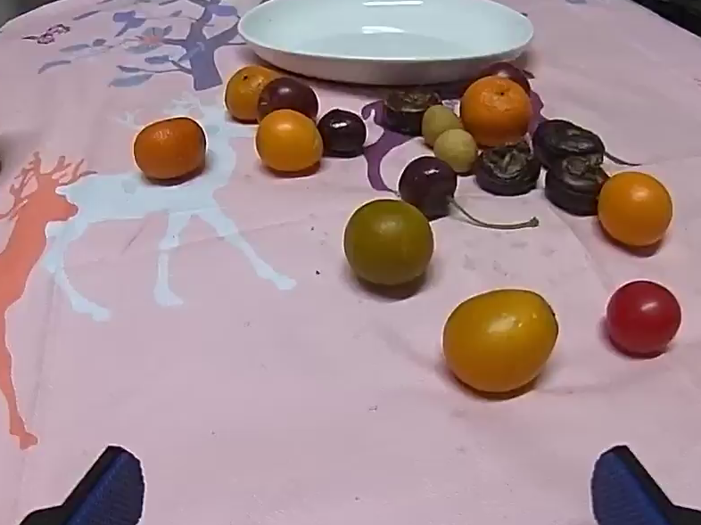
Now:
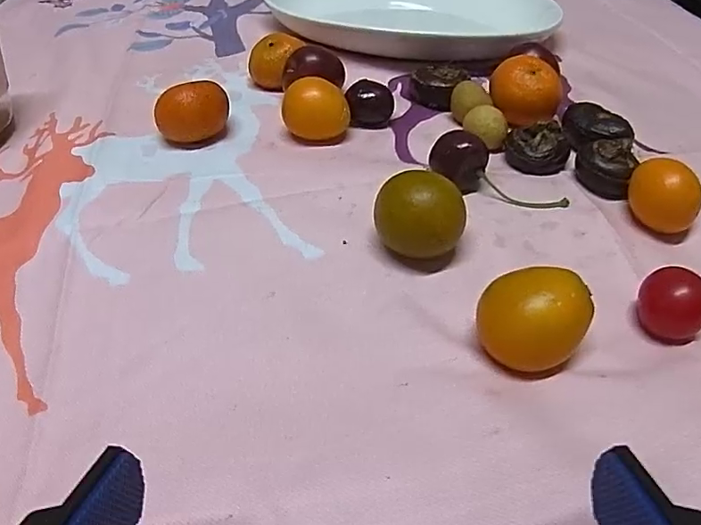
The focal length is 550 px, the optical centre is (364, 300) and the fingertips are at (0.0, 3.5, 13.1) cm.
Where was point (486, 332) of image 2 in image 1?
[453, 355]
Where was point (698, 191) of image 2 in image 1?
[667, 203]
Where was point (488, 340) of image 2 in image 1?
[455, 363]
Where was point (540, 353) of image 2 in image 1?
[505, 374]
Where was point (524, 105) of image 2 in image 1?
[493, 127]
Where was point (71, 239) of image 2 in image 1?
[56, 277]
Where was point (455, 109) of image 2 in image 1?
[426, 133]
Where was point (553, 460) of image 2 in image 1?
[523, 477]
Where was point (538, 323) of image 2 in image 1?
[503, 345]
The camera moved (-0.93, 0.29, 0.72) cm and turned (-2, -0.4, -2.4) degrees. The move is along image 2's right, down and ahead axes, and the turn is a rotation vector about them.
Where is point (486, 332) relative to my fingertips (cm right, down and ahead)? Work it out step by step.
In image 1: (453, 355)
Lens distortion: small
Without the rotation = (453, 355) rotated by (2, 0.4, 2.4) degrees = (455, 339)
Parallax in x = 455 − 486 = -31 px
Pixels from centre = 455 − 364 = 91 px
Depth = (focal length × move right − pixels from centre × move ahead) ÷ parallax = (550 × (-0.93) − 91 × 0.72) ÷ (-31) = (-511.5 − 65.52) ÷ (-31) = -577.02 ÷ (-31) = 18.6 cm
Right of the camera = (x − centre x) × depth ÷ focal length = (486 − 364) × 18.6 ÷ 550 = 4.1 cm
Down from the camera = (y − centre y) × depth ÷ focal length = (332 − 300) × 18.6 ÷ 550 = 1.1 cm
Offset = (right, down, depth) − fingertips = (4.1, 1.1, 18.6) − (0.0, 3.5, 13.1) = (4.1, -2.4, 5.5) cm
Between the fingers? no
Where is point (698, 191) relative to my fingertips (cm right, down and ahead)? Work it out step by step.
In image 1: (667, 203)
Lens distortion: too large to triangulate
Estimated depth ≈ 22.8 cm
Right of the camera ≈ 16.2 cm
Down from the camera ≈ -5.3 cm
Offset = (right, down, depth) − fingertips = (16.2, -5.3, 22.8) − (0.0, 3.5, 13.1) = (16.2, -8.8, 9.7) cm
Between the fingers? no
